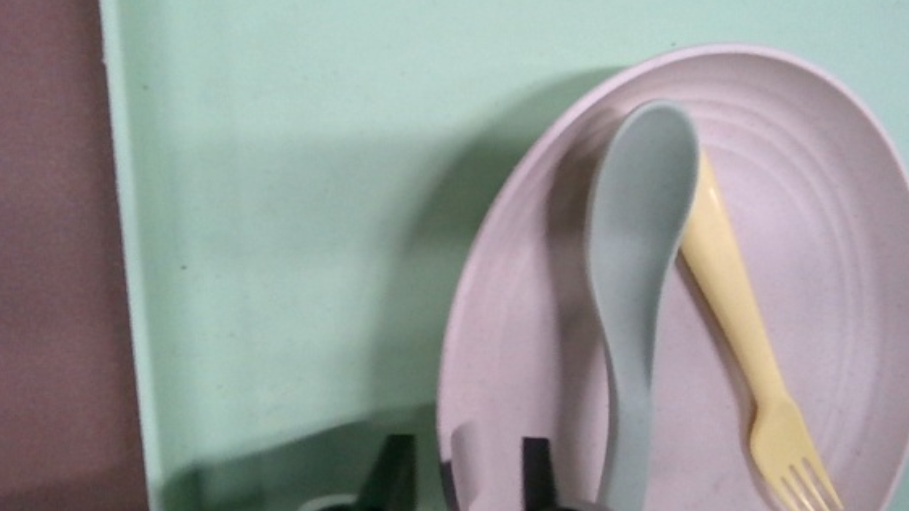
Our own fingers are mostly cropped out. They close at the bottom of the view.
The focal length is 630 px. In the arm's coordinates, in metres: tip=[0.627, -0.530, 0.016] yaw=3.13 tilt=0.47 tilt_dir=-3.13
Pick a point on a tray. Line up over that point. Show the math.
Tray: at (345, 44)
Going straight down, the gripper lands at: (467, 497)
Error right in the picture ≈ -0.024 m
Error up in the picture ≈ 0.117 m
Picture right, in the arm's axes = (cos(yaw), sin(yaw)) = (cos(3.13), sin(3.13)) = (-1.000, 0.012)
Picture up, in the arm's axes = (-sin(yaw), cos(yaw)) = (-0.012, -1.000)
Move = error right * picture right + error up * picture up = -0.024 * (-1.000, 0.012) + 0.117 * (-0.012, -1.000) = (0.023, -0.117) m
Target = tip + move = (0.627, -0.530) + (0.023, -0.117) = (0.650, -0.647) m
Length of the move = sqrt(0.023^2 + (-0.117)^2) = 0.119 m
Lined up to begin with (within 0.02 m)? 0.119 >= 0.02, so no
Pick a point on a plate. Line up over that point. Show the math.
Plate: at (812, 177)
Going straight down, the gripper lands at: (467, 497)
Error right in the picture ≈ 0.129 m
Error up in the picture ≈ 0.085 m
Picture right, in the arm's axes = (cos(yaw), sin(yaw)) = (cos(3.13), sin(3.13)) = (-1.000, 0.012)
Picture up, in the arm's axes = (-sin(yaw), cos(yaw)) = (-0.012, -1.000)
Move = error right * picture right + error up * picture up = 0.129 * (-1.000, 0.012) + 0.085 * (-0.012, -1.000) = (-0.130, -0.083) m
Target = tip + move = (0.627, -0.530) + (-0.130, -0.083) = (0.497, -0.613) m
Length of the move = sqrt((-0.130)^2 + (-0.083)^2) = 0.154 m
Lined up to begin with (within 0.02 m)? 0.154 >= 0.02, so no
